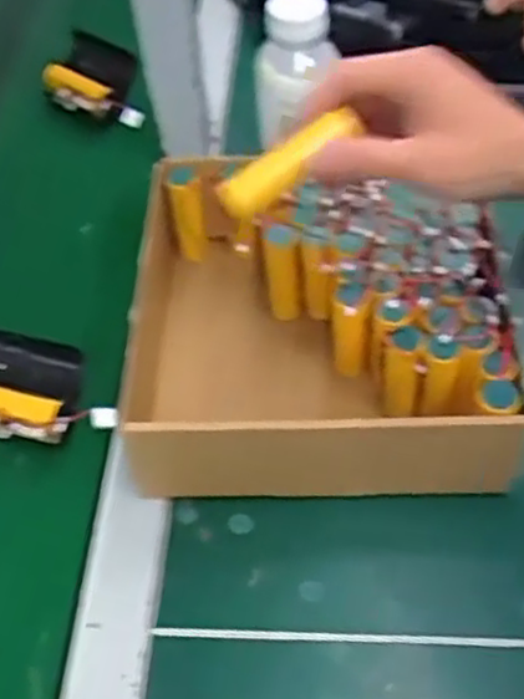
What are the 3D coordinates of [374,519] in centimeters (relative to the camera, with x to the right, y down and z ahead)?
(6.7, 10.2, 50.9)

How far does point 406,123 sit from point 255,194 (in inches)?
3.25

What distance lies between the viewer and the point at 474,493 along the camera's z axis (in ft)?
1.683

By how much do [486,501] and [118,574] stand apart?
0.222 metres

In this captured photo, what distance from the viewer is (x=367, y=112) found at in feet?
1.428

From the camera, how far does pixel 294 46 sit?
0.624m

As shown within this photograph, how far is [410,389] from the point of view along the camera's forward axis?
0.518m

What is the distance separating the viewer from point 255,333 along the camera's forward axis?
58.7 centimetres

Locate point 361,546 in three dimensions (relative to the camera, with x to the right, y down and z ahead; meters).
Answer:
(0.058, 0.116, 0.496)

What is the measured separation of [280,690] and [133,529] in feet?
0.431

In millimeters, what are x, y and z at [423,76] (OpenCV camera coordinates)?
(79, -133, 427)

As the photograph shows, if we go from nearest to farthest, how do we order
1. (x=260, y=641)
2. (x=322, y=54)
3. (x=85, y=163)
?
(x=260, y=641) → (x=322, y=54) → (x=85, y=163)

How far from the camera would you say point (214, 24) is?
978 millimetres

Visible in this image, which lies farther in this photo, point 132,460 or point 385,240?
point 385,240

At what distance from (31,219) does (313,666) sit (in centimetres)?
43.1

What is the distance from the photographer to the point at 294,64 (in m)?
0.636

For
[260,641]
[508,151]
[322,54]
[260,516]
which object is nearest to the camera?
[508,151]

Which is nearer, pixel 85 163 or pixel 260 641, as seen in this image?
pixel 260 641

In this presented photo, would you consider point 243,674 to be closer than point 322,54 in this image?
Yes

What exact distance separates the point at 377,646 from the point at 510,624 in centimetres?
7.4

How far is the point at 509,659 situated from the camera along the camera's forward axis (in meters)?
0.451

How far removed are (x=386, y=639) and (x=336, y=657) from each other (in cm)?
2.9

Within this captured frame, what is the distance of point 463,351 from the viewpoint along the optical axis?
0.495m
